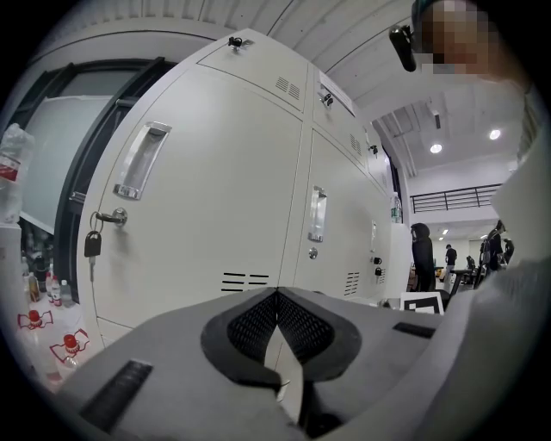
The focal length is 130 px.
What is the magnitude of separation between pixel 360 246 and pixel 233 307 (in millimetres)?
373

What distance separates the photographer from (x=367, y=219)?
36.2cm

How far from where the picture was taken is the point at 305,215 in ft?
0.749

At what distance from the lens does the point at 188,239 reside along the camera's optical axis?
0.137 metres

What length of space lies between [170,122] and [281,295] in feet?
0.823

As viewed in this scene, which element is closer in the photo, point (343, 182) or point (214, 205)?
point (214, 205)

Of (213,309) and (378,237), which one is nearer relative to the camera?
(213,309)

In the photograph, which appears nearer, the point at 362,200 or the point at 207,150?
the point at 207,150

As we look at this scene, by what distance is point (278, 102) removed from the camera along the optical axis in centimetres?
22.1

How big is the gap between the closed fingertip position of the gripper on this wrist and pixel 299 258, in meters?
0.112

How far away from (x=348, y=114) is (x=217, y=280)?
66.5 centimetres

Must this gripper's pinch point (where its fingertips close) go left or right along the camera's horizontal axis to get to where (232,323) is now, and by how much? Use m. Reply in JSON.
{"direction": "left", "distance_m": 0.030}

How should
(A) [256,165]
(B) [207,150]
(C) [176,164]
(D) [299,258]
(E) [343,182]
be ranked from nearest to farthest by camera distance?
1. (C) [176,164]
2. (B) [207,150]
3. (A) [256,165]
4. (D) [299,258]
5. (E) [343,182]

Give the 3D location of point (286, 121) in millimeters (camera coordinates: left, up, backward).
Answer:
(-22, 202, -225)

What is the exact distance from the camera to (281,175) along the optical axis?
0.688 feet

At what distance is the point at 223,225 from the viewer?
0.522 ft

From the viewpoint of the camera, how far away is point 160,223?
12.2 cm

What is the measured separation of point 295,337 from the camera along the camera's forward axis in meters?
0.074

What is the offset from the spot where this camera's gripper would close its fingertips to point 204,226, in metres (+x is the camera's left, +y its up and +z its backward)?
(0.095, 0.045, -0.038)

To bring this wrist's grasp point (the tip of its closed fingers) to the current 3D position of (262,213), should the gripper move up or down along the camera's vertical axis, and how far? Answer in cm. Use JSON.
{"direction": "up", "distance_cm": 6.4}

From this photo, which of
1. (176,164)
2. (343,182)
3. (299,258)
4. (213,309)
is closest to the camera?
(213,309)

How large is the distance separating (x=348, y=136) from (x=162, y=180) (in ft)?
1.651

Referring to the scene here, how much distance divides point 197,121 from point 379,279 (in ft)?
2.337

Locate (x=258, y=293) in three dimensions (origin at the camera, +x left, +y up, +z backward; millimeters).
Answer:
(14, -60, -99)

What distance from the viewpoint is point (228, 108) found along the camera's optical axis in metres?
0.168

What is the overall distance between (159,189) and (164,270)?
0.312 feet

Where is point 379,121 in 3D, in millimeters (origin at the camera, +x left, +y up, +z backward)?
(-2665, 2533, -2312)
